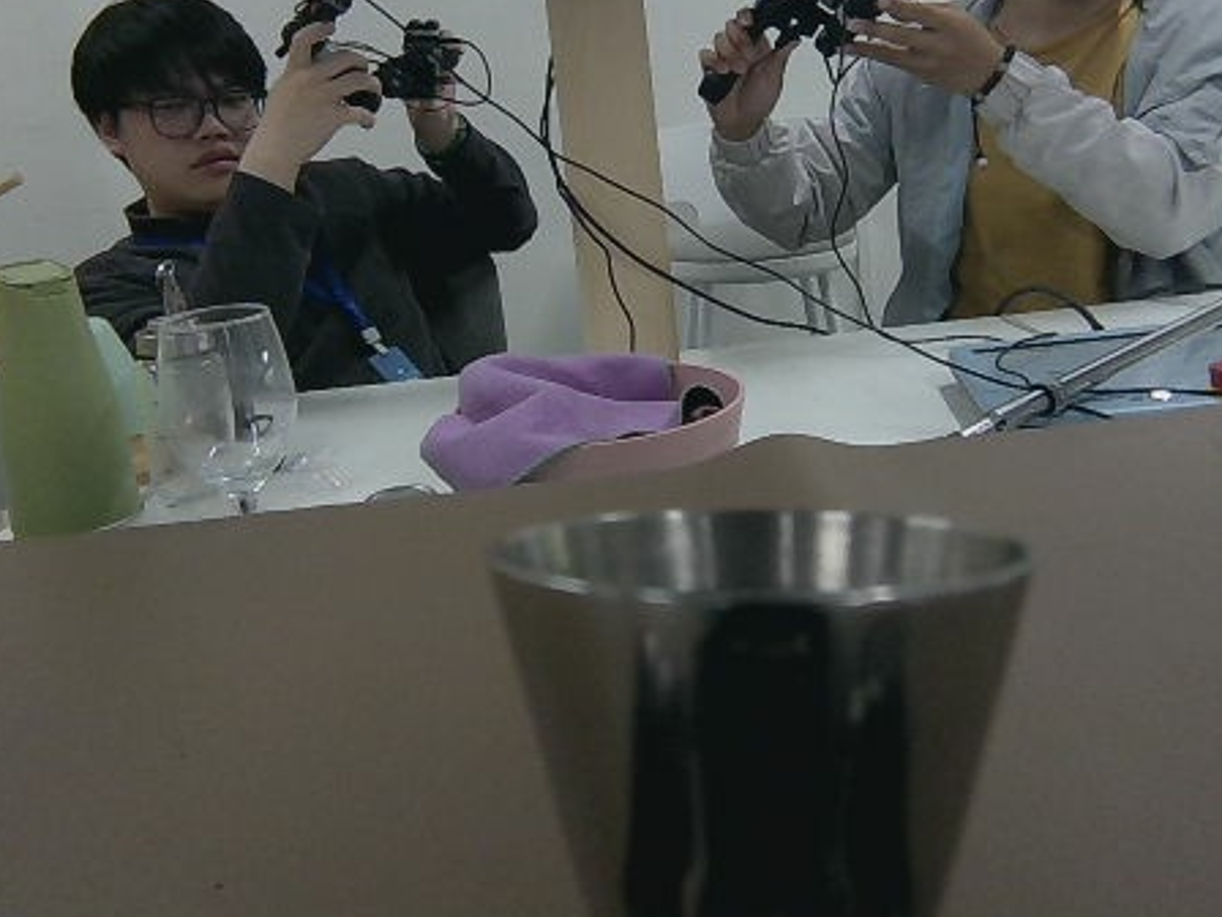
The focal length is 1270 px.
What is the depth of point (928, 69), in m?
1.260
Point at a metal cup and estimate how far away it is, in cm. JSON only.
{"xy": [762, 683], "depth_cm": 20.1}
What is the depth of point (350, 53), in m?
1.238
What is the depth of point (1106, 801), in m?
0.357
